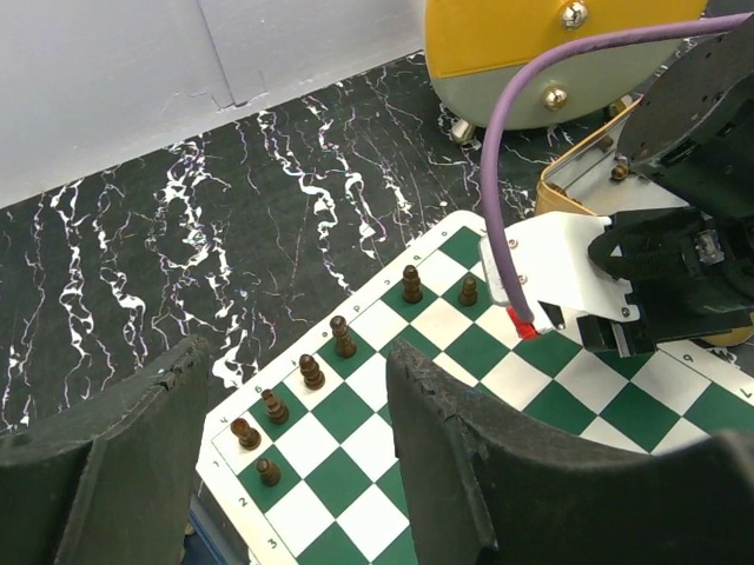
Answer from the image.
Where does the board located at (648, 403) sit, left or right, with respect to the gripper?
right
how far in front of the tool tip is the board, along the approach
0.081 m
